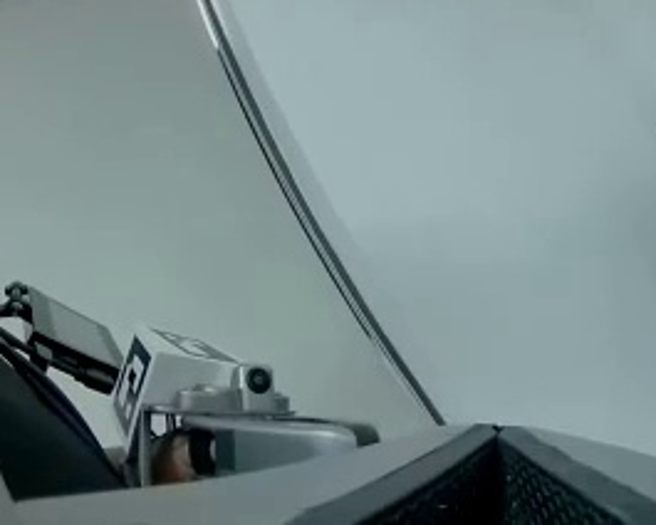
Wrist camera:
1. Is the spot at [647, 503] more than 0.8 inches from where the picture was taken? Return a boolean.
True
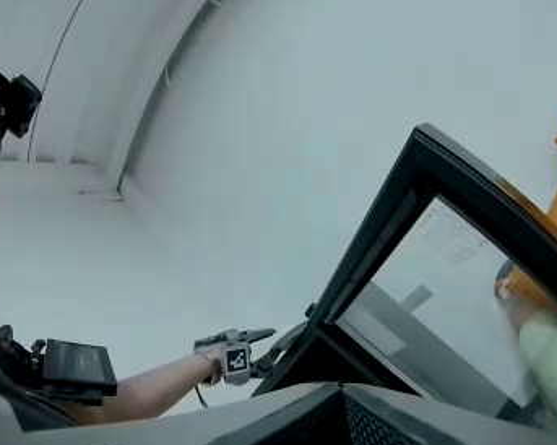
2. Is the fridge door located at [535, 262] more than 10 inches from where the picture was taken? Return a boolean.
False
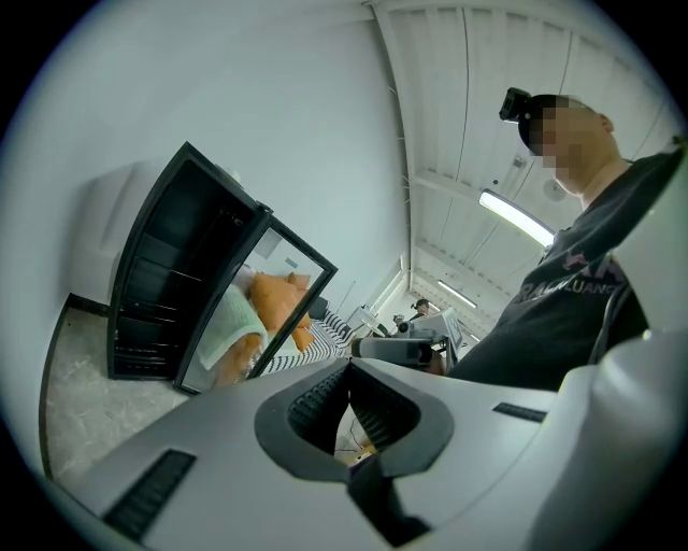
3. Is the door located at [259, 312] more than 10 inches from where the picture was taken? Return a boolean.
True
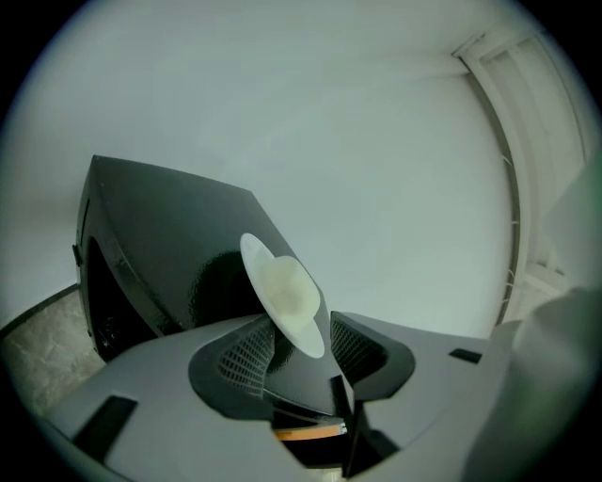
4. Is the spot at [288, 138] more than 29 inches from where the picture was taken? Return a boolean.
False
